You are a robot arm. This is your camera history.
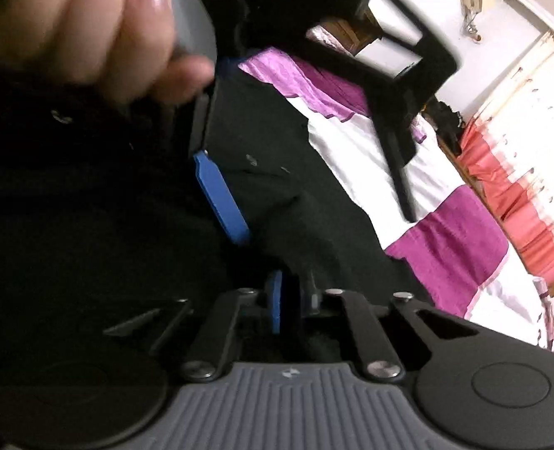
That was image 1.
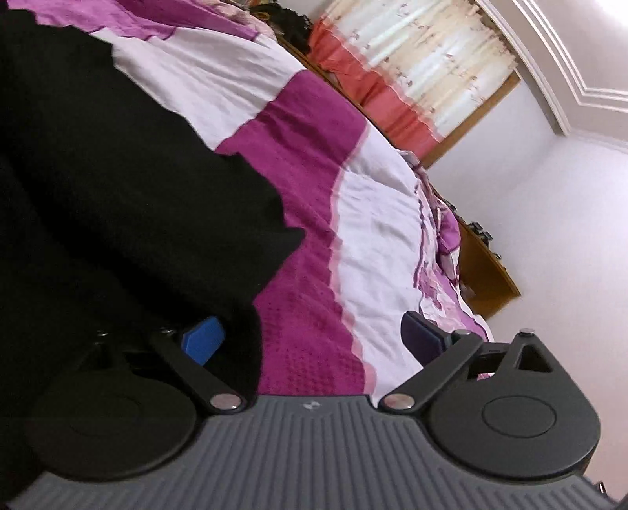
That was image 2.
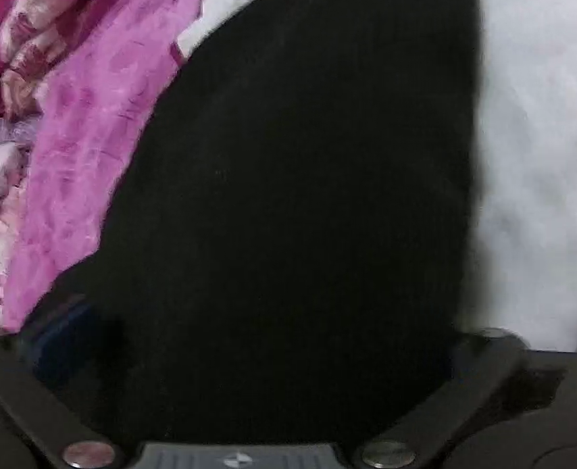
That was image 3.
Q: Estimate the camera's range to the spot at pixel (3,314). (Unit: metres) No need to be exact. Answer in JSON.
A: {"result_m": 0.5}
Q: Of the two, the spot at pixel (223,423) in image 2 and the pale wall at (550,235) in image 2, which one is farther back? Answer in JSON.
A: {"result": "pale wall at (550,235) in image 2"}
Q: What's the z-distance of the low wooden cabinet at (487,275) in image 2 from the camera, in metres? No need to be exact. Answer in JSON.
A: {"result_m": 2.1}
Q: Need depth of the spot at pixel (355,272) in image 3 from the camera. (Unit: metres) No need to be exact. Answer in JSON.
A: {"result_m": 0.1}
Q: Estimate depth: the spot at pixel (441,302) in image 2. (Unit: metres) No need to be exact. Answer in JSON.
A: {"result_m": 0.6}
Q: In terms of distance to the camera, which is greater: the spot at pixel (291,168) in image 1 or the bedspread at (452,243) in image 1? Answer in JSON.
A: {"result": "bedspread at (452,243) in image 1"}
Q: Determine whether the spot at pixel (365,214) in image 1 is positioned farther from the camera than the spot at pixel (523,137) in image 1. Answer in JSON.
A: {"result": false}
